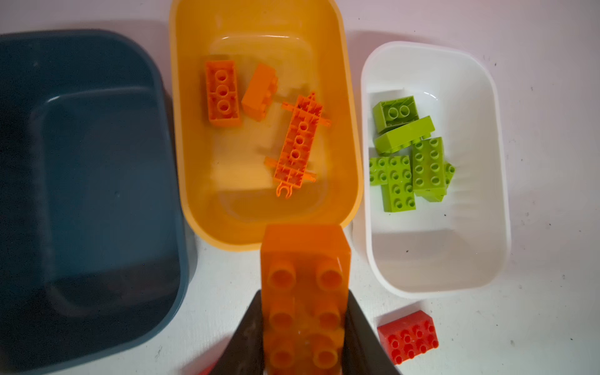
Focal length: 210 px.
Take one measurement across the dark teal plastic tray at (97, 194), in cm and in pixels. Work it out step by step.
Real size ≈ 24.2 cm
Opposite edges: (98, 30), (98, 358)
Size in pixels = 358 - 30 = 328 px
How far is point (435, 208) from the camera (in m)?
0.282
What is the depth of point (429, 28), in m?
0.310
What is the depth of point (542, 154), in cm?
32.3
